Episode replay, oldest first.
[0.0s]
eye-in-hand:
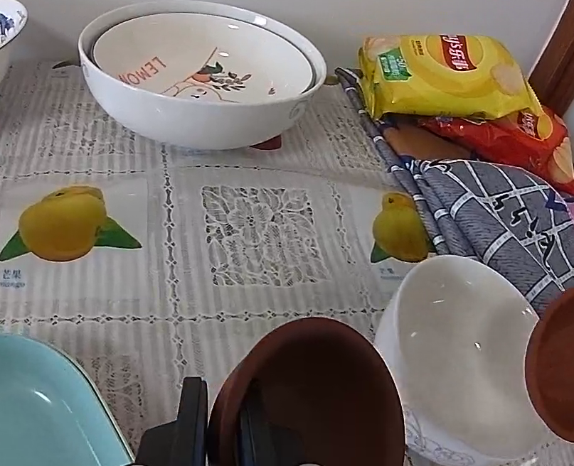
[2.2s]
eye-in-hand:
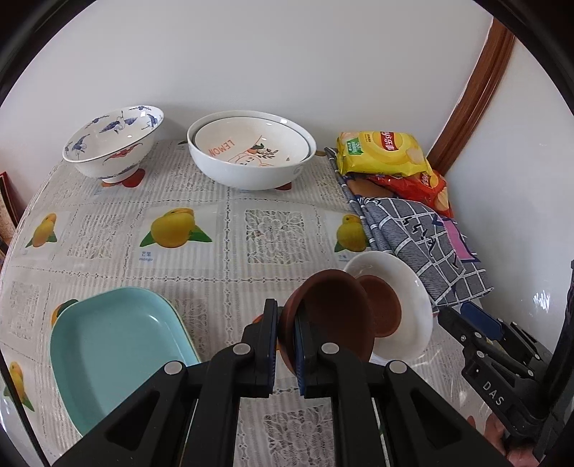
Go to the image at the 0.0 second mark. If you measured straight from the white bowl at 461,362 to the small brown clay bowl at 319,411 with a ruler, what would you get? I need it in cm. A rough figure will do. approx. 16 cm
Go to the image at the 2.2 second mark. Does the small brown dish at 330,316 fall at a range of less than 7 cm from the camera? no
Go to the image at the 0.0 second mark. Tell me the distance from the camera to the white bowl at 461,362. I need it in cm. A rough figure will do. approx. 26 cm
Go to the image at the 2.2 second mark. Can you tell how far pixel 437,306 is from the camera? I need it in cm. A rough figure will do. approx. 26 cm
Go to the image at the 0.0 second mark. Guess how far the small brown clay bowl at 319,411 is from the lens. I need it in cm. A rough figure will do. approx. 14 cm
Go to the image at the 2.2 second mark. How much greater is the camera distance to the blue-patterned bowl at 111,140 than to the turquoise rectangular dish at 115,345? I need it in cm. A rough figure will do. approx. 13 cm
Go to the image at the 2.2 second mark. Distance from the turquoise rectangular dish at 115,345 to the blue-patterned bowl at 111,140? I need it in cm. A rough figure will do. approx. 36 cm
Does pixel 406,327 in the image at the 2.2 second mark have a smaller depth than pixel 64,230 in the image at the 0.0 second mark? yes
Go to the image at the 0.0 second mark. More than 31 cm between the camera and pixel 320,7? yes
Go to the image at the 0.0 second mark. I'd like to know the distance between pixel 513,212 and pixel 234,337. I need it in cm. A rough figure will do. approx. 26 cm
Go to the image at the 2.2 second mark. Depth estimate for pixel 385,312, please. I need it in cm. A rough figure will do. approx. 21 cm
